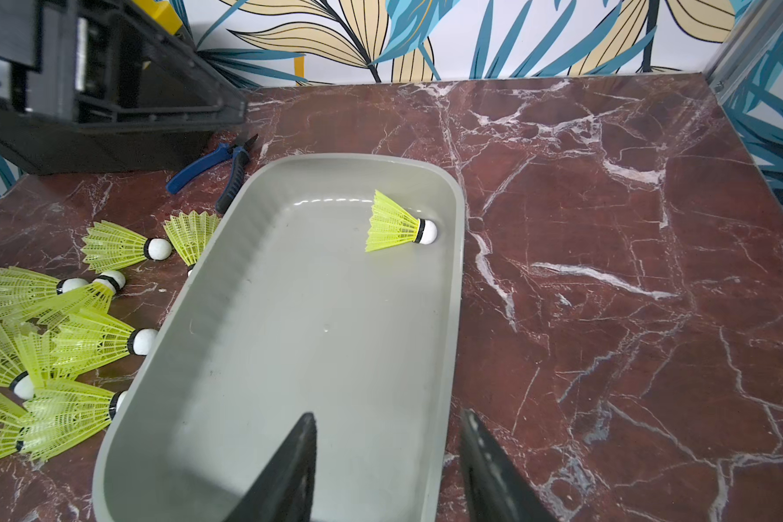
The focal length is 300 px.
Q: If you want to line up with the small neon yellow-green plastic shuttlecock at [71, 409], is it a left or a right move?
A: left
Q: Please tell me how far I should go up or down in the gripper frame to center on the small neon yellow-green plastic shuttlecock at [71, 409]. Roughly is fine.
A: down: 15 cm
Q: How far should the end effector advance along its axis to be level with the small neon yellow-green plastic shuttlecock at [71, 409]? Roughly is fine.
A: 12 cm
